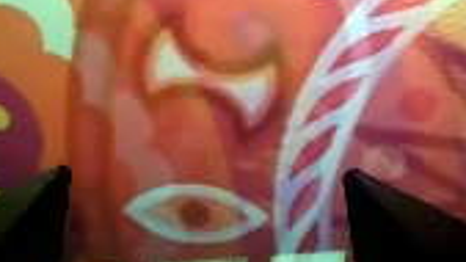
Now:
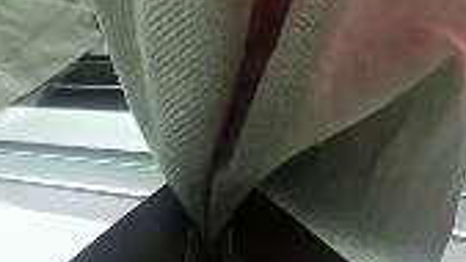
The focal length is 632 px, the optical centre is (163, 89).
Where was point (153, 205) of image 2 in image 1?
on the gripper
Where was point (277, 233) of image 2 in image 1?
on the gripper
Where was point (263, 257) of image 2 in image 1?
on the gripper
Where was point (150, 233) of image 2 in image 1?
on the gripper
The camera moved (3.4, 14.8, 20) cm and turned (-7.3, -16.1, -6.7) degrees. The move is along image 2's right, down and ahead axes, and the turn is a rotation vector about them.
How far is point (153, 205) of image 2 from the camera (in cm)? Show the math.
Same point in image 1: it moves with the camera, so can't triangulate
Depth ≈ 13.9 cm
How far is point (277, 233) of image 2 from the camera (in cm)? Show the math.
Same point in image 1: it moves with the camera, so can't triangulate
Depth ≈ 12.2 cm
